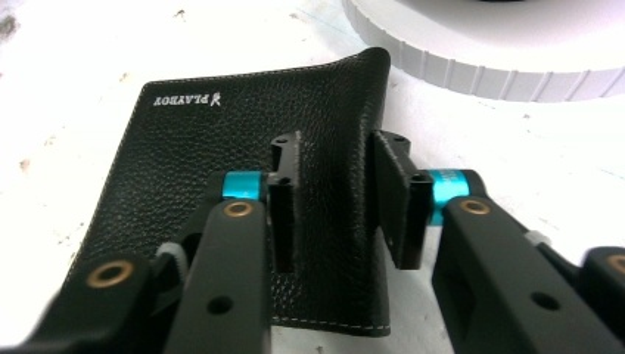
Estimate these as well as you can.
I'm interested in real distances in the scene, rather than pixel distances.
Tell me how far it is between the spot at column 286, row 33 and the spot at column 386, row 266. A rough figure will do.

12 cm

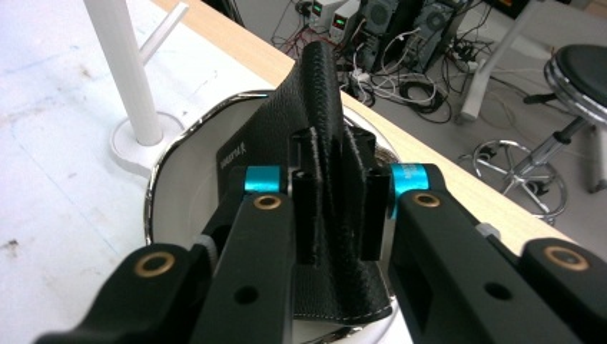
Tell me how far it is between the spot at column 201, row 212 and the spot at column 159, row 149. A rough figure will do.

9 cm

